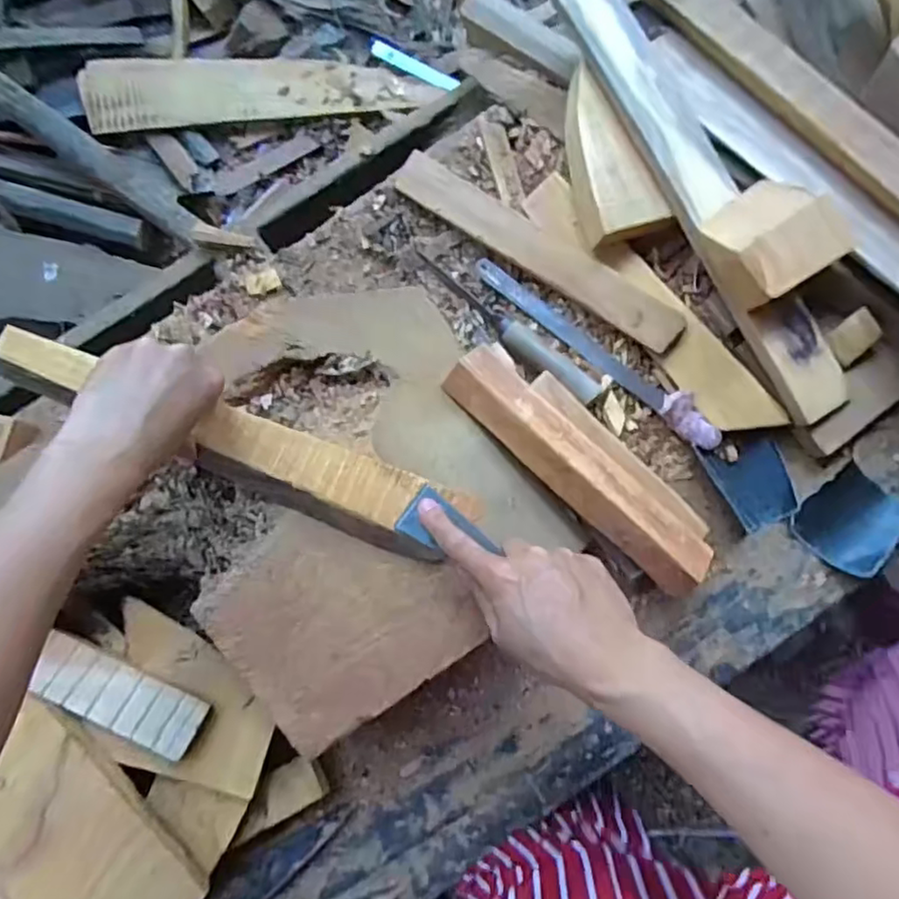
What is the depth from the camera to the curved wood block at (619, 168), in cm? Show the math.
Edge pixels: (577, 67), (664, 227)
Physical span across the line of sight ~ 18.3 cm
Apparent span = sqrt((664 - 577)**2 + (227 - 67)**2) = 182 px
Focal length ~ 640 px
Distance from the camera = focal length * physical span / apparent span = 640 * 18.3 / 182 = 64.4 cm
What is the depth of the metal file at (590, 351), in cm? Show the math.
Edge pixels: (483, 259), (722, 447)
Physical span across the line of sight ~ 31.2 cm
Apparent span = sqrt((722 - 483)**2 + (447 - 259)**2) = 304 px
Distance from the camera = focal length * physical span / apparent span = 640 * 31.2 / 304 = 65.7 cm
